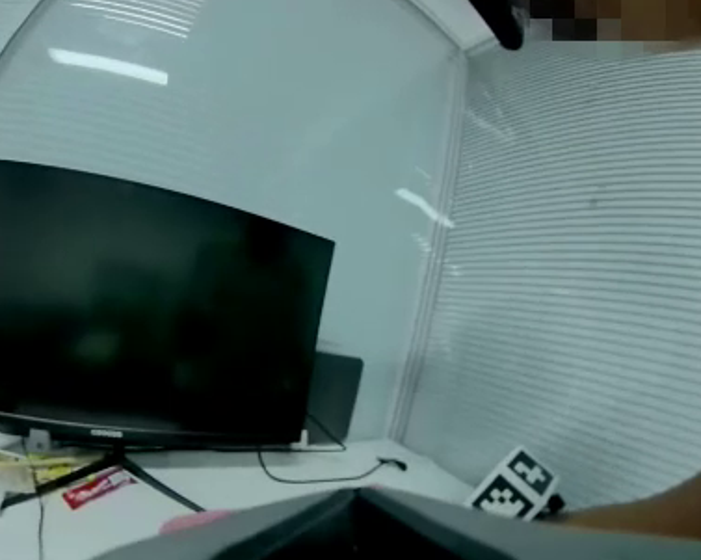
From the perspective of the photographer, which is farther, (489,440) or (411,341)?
(411,341)

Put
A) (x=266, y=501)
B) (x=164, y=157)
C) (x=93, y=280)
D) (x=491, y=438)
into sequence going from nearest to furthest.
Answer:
(x=93, y=280)
(x=266, y=501)
(x=164, y=157)
(x=491, y=438)

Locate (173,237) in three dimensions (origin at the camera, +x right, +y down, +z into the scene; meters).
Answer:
(-0.261, -0.075, 0.388)

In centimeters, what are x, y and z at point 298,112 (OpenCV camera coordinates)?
(-13.1, -44.8, 72.2)

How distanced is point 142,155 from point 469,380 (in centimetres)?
99.4

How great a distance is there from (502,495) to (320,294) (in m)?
0.410

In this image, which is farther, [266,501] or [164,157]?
[164,157]

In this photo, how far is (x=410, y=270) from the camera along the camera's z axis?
0.923m

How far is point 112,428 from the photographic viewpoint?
11.74 inches

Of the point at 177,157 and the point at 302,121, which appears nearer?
the point at 177,157

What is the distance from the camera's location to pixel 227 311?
418 millimetres

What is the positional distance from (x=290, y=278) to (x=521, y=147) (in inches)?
35.05

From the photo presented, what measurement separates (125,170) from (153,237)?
0.266 meters

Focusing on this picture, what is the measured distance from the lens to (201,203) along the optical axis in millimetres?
415

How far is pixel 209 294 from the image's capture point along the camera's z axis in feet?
1.335

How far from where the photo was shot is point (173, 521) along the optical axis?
0.853ft

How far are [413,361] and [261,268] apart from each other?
637 millimetres

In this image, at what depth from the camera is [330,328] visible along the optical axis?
0.752 metres

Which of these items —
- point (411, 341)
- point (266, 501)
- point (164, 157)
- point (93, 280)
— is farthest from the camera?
point (411, 341)

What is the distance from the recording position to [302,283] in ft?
1.605

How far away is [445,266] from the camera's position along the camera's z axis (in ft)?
3.159

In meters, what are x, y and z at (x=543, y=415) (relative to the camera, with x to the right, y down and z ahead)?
(0.489, 0.310, 0.564)

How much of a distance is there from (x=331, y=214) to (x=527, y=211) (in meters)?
0.575
